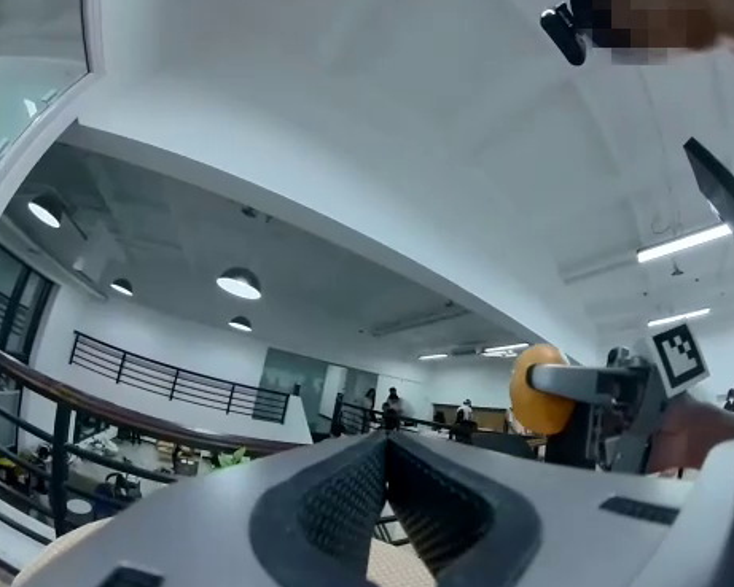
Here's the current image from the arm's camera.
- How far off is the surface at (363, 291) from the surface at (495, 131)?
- approximately 3.77 m
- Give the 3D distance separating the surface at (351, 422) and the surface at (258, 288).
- approximately 5.16 m
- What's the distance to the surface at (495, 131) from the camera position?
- approximately 1.94 m
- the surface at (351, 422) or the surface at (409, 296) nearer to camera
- the surface at (409, 296)
